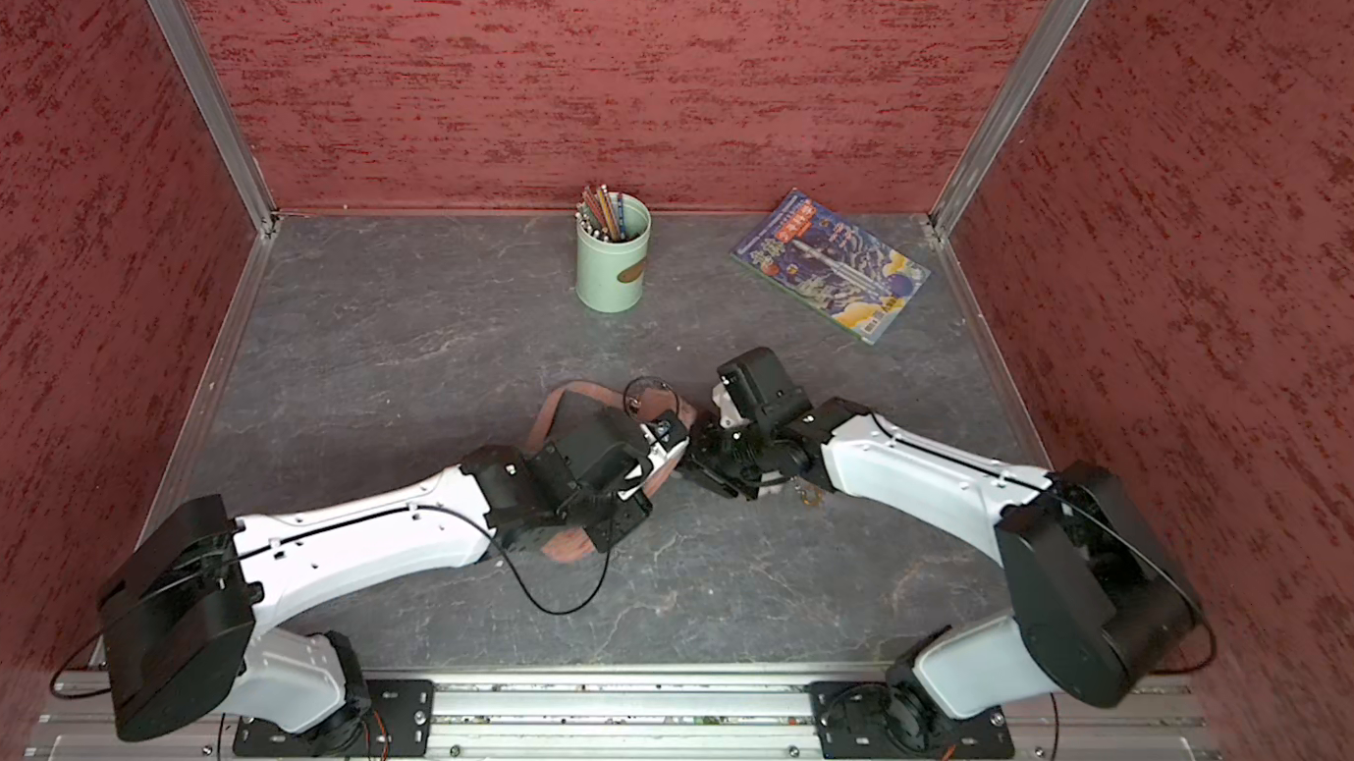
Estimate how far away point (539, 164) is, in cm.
118.7
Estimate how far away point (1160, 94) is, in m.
0.82
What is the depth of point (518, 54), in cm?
102.7
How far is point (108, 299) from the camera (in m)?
0.87
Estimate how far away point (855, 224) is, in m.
1.20
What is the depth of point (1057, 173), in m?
0.99
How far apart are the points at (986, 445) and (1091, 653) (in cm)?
57.7
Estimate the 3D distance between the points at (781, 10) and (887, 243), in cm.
44.2
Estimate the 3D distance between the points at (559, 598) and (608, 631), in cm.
6.7
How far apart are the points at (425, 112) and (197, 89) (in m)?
0.33
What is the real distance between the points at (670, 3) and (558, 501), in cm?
68.5
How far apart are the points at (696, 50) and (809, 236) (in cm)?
38.1
